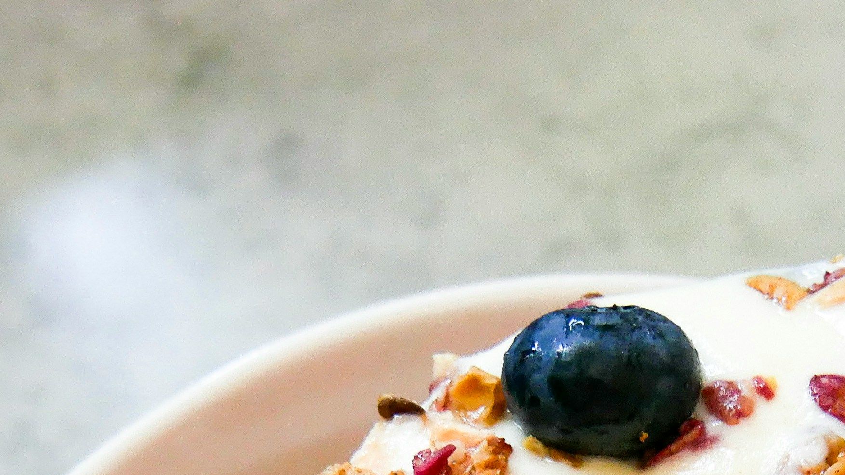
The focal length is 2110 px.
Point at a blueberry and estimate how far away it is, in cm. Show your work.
Location: (602, 380)
Endpoints: (502, 376), (698, 384)
Span in pixels = √((698 − 502)² + (384 − 376)²) = 196 px
True span ≈ 1.6 cm
Depth = focal length × true span ÷ span in pixels = 2110 × 1.6 ÷ 196 = 17.2 cm
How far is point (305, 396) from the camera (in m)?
0.218
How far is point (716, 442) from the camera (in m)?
0.175
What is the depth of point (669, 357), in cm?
17.2
